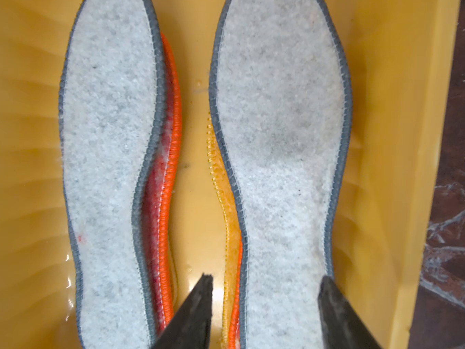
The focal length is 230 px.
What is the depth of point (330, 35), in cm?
13.3
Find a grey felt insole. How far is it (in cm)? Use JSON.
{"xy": [281, 105], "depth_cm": 13.6}
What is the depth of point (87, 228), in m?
0.153
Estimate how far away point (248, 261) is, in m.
0.143
